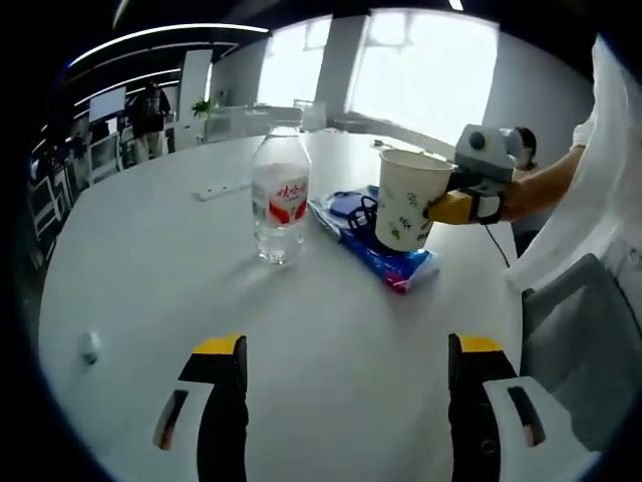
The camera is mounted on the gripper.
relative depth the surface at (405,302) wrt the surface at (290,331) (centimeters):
5
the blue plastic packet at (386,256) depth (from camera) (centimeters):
28
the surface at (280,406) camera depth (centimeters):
13
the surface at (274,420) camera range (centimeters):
12
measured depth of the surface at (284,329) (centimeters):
18
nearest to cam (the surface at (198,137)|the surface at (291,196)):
surface at (291,196)
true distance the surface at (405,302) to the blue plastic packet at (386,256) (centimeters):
7
